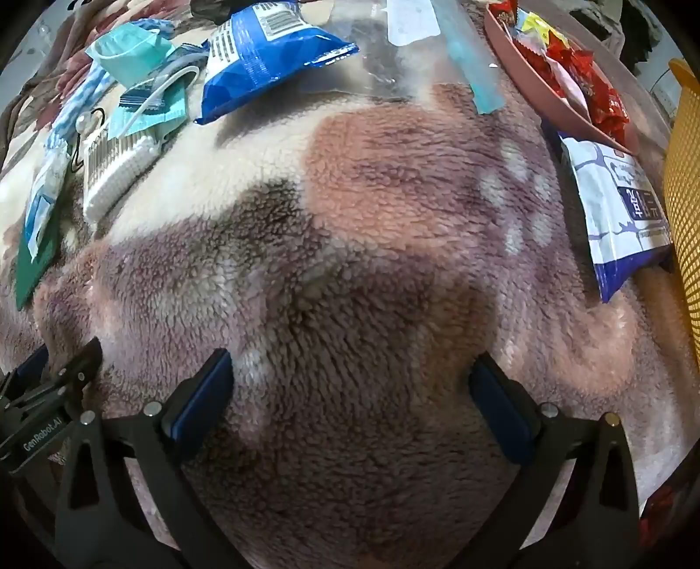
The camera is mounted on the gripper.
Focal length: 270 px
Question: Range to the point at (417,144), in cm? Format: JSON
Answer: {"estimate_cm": 7.9}

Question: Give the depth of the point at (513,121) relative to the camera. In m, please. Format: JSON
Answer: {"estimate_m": 0.088}

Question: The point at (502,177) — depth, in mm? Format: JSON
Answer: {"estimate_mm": 79}

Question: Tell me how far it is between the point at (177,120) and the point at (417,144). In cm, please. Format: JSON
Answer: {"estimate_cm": 12.5}

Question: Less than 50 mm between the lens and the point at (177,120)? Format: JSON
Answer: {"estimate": false}

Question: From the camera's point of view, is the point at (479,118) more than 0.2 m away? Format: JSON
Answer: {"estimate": false}

